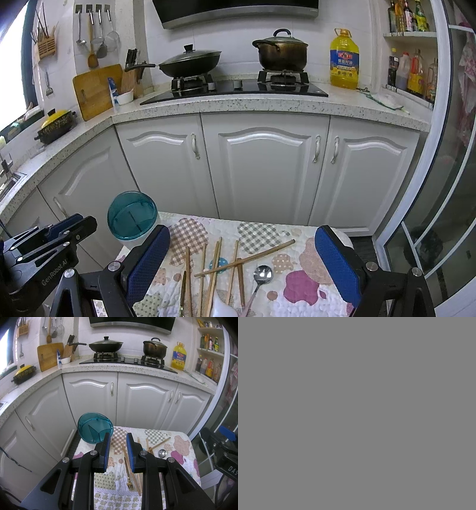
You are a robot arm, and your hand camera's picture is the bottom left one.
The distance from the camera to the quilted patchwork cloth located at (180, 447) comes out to 36 cm.
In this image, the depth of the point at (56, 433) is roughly 62 cm.
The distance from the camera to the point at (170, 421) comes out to 78 cm.
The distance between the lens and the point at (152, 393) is 62 cm.
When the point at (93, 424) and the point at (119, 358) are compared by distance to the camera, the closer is the point at (93, 424).
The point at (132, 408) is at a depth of 74 cm.
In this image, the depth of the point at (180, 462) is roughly 30 cm.
